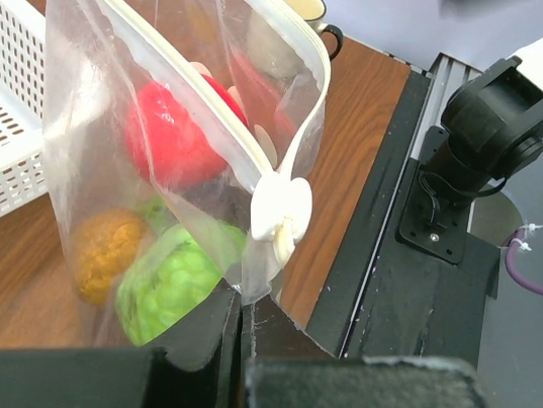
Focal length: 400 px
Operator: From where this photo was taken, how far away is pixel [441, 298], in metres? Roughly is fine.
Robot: 0.37 metres.
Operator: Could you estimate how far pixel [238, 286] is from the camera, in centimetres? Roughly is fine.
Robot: I'd estimate 12 centimetres.
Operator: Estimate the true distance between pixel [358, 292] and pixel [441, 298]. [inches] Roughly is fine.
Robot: Somewhere around 3 inches.
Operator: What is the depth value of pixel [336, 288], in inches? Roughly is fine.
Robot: 14 inches or so.
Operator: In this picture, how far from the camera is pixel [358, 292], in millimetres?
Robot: 363 millimetres.
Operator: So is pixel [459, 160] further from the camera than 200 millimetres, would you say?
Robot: yes
